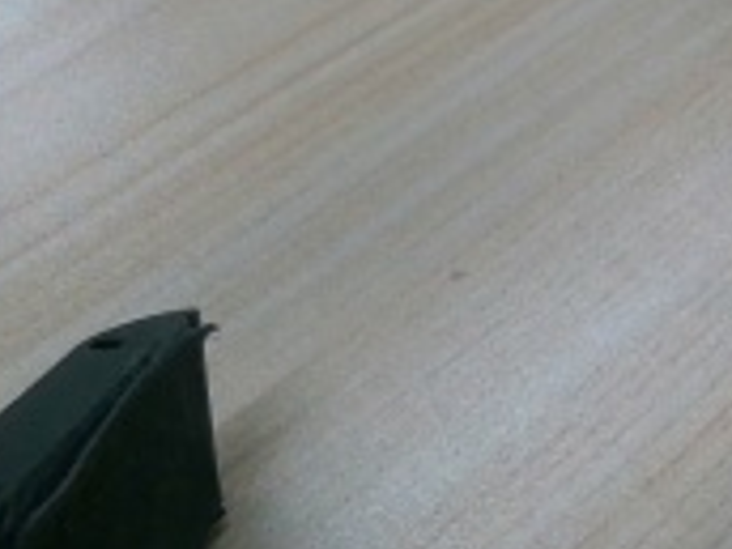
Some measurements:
Can you tell how far the surface at column 108, row 40 is from the camera?
A: 24.2 centimetres
B: 14.4 centimetres
C: 40.5 centimetres
D: 67.8 centimetres
B
Can you tell how far the surface at column 534, row 227 is from the camera?
A: 11.9 centimetres
B: 5.5 centimetres
A
Can you tell how far the surface at column 351, row 538 is from the camera?
A: 31.0 centimetres
B: 14.8 centimetres
C: 10.2 centimetres
D: 21.4 centimetres
C
Can you tell how far the surface at column 108, row 376 is from the camera?
A: 11.9 centimetres
B: 7.6 centimetres
C: 18.6 centimetres
B
Can you tell how far the surface at column 117, row 57 is from the camera?
A: 24.9 centimetres
B: 14.2 centimetres
B
Can you tell how far the surface at column 159, row 500 is from the camera?
A: 4.7 centimetres
B: 12.9 centimetres
C: 7.8 centimetres
D: 21.2 centimetres
C
The surface at column 159, row 500 and the surface at column 674, row 227: distance?
A: 12.3 centimetres
B: 7.3 centimetres
C: 20.6 centimetres
D: 34.7 centimetres
B
